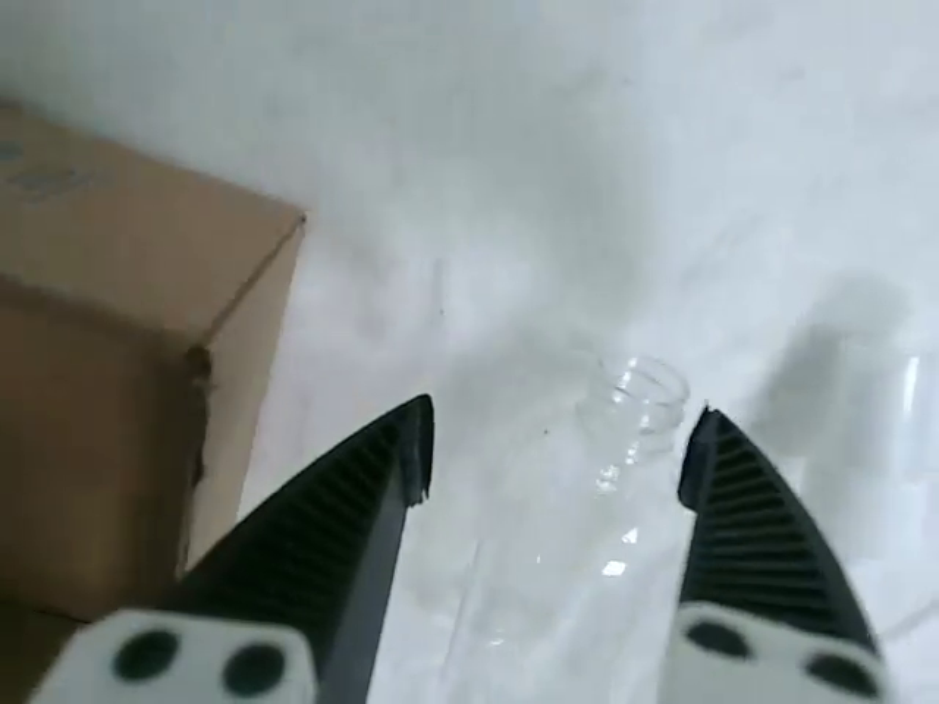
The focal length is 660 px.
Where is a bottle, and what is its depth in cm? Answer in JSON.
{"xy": [589, 497], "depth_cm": 16.1}
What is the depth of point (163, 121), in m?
0.120
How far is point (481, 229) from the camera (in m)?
0.125
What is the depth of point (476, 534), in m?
0.170
